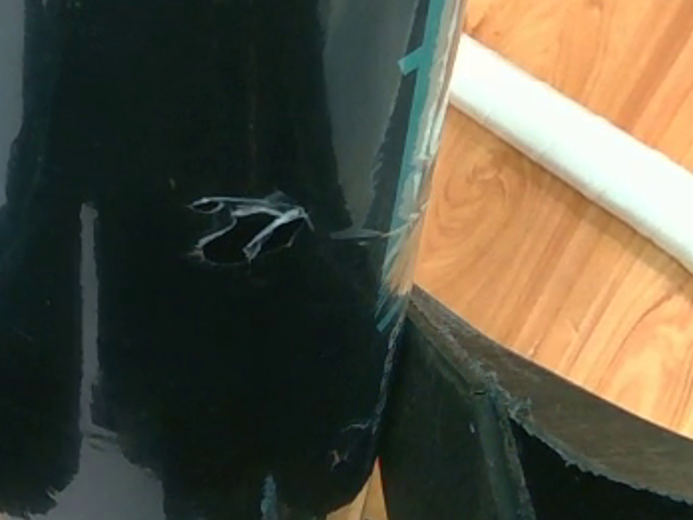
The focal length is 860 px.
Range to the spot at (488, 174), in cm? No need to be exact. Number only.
36
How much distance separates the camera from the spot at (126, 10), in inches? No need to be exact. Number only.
3
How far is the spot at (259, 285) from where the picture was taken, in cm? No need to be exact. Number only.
10
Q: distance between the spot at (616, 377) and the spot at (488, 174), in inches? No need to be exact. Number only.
4
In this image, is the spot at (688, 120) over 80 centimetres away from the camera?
nope
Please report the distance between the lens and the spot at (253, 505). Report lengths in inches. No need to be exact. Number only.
5
